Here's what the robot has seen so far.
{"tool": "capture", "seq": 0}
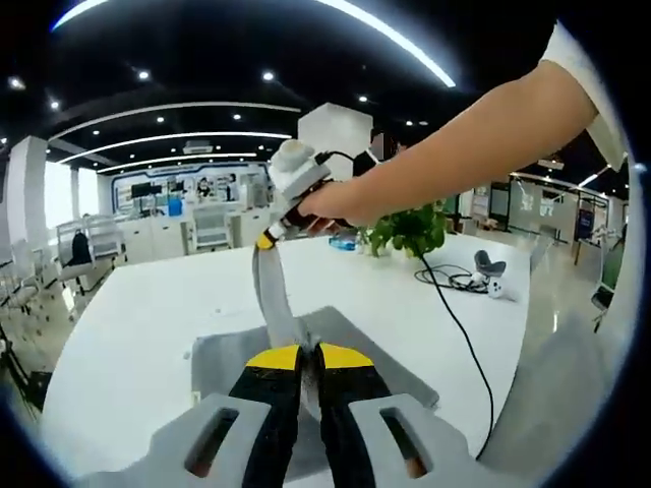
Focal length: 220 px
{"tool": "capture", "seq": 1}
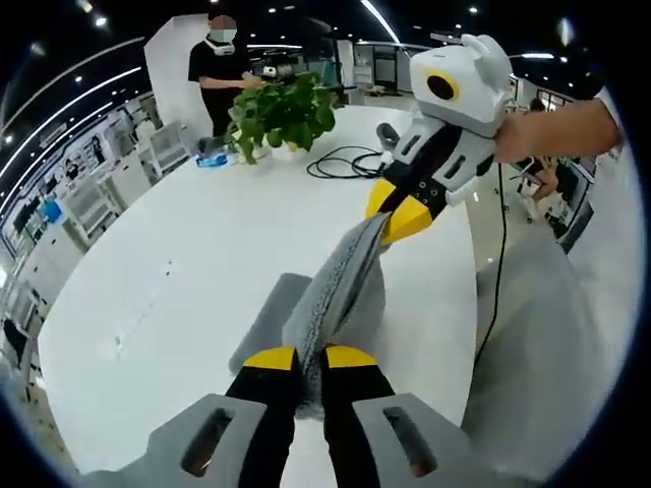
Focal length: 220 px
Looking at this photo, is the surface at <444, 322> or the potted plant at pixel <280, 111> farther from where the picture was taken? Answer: It would be the potted plant at pixel <280, 111>.
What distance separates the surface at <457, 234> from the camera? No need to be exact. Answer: I'd say 40 cm.
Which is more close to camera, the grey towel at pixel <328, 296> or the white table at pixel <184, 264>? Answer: The grey towel is nearer.
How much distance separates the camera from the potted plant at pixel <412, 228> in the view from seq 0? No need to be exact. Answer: Depth: 77 cm.
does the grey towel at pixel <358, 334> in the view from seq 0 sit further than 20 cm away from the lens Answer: yep
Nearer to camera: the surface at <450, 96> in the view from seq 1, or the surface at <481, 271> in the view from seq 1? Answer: The surface at <450, 96> in the view from seq 1 is nearer the lens.
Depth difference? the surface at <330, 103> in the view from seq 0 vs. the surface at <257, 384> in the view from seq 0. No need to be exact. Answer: It's 304 cm farther away.
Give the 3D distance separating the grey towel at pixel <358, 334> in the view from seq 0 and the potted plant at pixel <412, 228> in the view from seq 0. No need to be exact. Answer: 50 cm
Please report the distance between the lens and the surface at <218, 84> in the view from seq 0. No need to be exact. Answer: It's 251 cm away.
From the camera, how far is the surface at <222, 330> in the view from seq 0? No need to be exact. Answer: Depth: 44 cm.
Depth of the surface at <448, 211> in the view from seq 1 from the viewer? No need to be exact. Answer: Close to 46 cm.
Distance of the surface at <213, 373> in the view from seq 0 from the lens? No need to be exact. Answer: The depth is 30 cm.
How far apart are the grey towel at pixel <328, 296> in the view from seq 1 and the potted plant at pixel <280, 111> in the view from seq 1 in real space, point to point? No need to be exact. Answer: I'd say 60 cm.
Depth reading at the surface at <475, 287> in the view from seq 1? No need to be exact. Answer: 31 cm from the camera.
